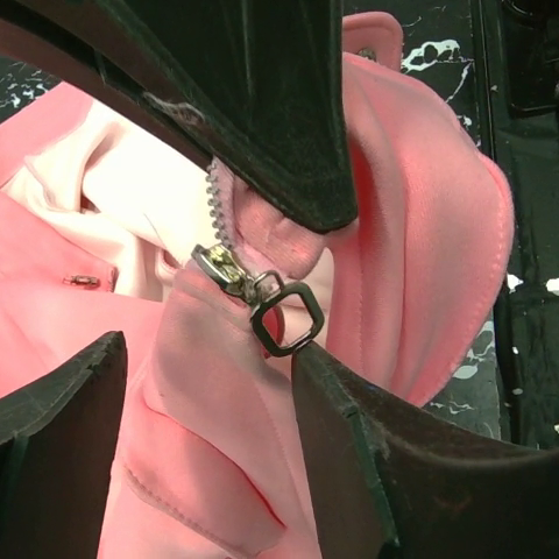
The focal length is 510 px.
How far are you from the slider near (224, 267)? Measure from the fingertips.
4 centimeters.
